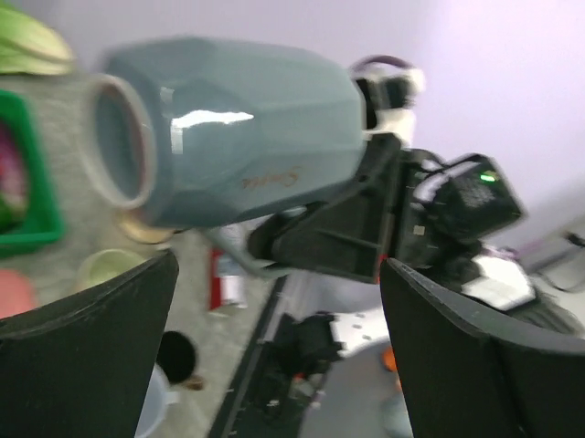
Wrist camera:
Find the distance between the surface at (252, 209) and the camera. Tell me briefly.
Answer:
Maybe 0.15 m.
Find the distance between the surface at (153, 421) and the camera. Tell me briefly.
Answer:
Maybe 0.39 m.
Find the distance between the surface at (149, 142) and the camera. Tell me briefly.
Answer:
Maybe 0.11 m.
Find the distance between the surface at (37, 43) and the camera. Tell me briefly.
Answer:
Maybe 0.57 m.
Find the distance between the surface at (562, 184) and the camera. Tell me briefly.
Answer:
Maybe 0.69 m.
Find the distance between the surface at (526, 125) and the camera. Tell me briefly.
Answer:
Maybe 0.65 m.
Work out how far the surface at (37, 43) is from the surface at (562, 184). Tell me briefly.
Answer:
Looks like 0.97 m.
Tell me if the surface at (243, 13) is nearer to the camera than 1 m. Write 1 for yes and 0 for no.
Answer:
1
